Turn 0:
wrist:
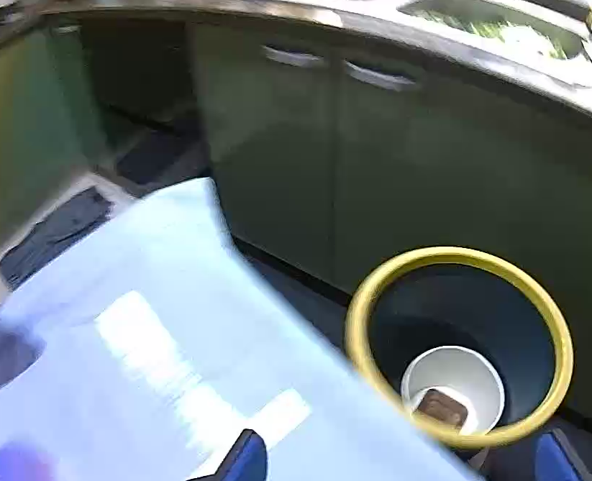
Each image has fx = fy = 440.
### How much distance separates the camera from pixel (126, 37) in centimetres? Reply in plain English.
Estimated at 106.9 centimeters.

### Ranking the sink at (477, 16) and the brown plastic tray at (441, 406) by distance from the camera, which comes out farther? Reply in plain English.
The sink lies farther out.

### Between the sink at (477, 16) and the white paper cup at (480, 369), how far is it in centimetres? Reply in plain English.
roughly 77.9 centimeters

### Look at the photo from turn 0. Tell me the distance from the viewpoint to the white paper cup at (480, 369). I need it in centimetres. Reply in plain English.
I'd say 53.5 centimeters.

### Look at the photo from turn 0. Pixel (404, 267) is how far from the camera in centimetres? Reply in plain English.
Looks like 47.7 centimeters.

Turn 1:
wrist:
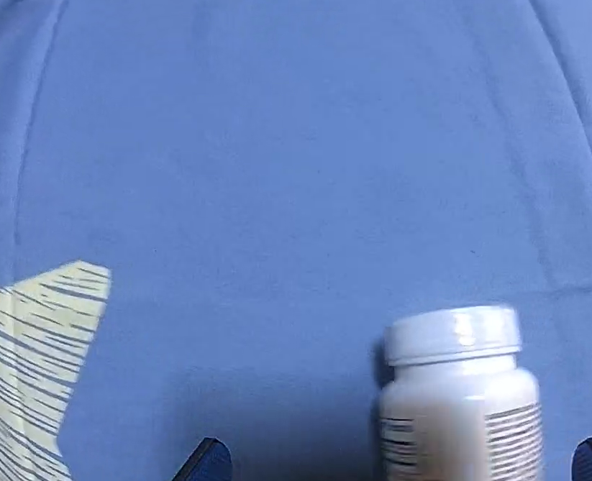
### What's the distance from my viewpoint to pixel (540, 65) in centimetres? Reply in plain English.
Close to 16.5 centimeters.

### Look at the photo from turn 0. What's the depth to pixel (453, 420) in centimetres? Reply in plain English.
Around 50.6 centimeters.

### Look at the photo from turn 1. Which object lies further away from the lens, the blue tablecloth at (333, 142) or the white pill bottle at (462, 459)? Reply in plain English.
Probably the blue tablecloth.

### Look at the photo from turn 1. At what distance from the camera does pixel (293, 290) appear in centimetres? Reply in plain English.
Pixel (293, 290) sits about 15.6 centimeters away.

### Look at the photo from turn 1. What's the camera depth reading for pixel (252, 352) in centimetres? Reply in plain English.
Pixel (252, 352) sits about 15.3 centimeters away.

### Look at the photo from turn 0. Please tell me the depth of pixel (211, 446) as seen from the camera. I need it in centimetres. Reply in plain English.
30.9 centimeters or so.

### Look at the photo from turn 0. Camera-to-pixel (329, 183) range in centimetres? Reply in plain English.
Roughly 95.0 centimeters from the viewpoint.

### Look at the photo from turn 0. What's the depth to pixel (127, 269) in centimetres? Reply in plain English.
I'd estimate 42.9 centimeters.

